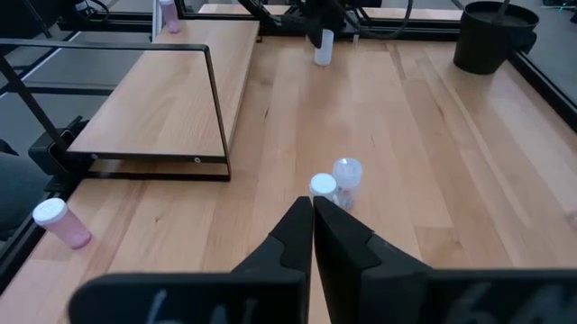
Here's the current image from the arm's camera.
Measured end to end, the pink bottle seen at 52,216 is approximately 2.6 inches.
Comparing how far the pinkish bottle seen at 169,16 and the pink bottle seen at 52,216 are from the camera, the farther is the pinkish bottle.
